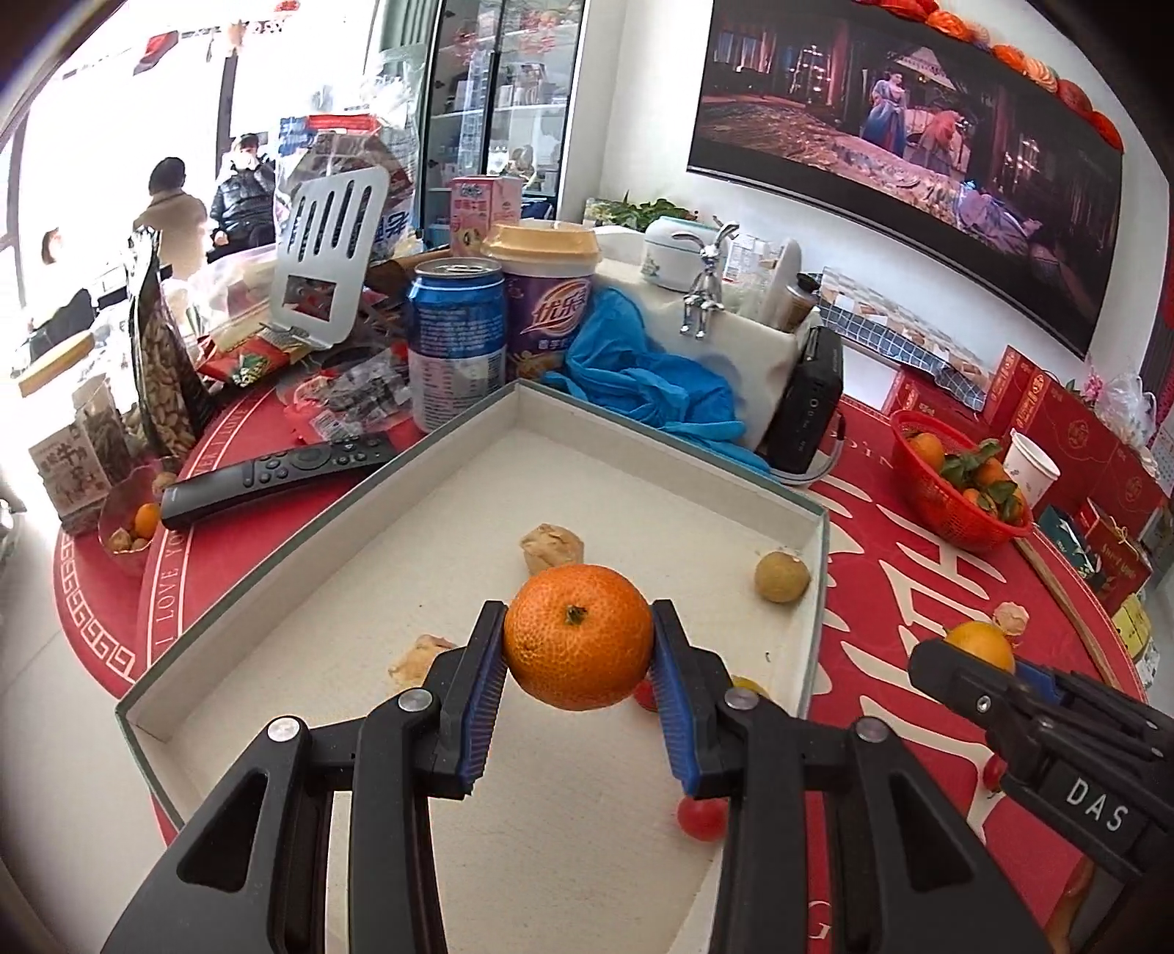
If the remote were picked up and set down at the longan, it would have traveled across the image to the right.
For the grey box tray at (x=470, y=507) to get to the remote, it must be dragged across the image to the left.
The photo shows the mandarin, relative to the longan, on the left.
